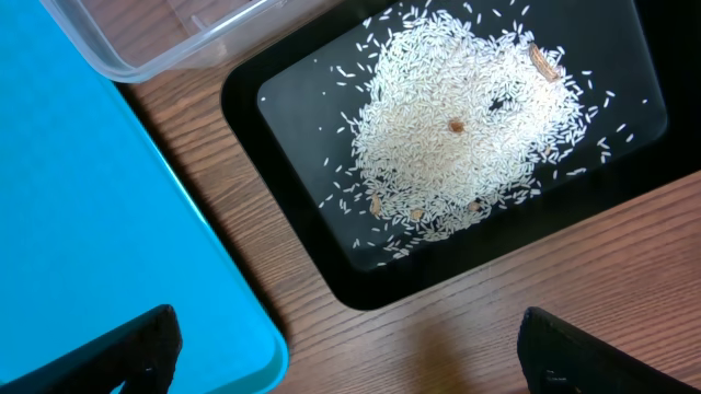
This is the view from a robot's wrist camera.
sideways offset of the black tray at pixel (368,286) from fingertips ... 1.6 cm right
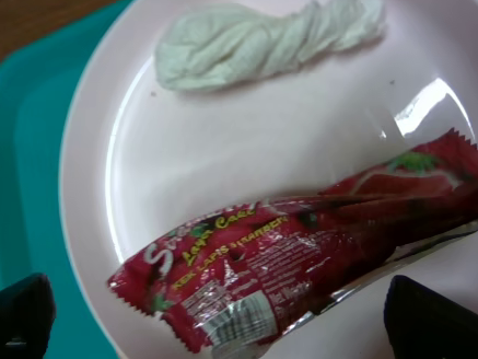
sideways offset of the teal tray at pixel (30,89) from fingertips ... 11.3 cm left
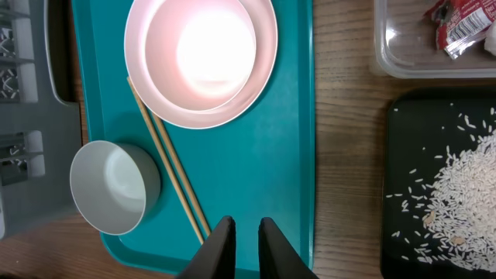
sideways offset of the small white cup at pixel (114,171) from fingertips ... 19.0 cm left
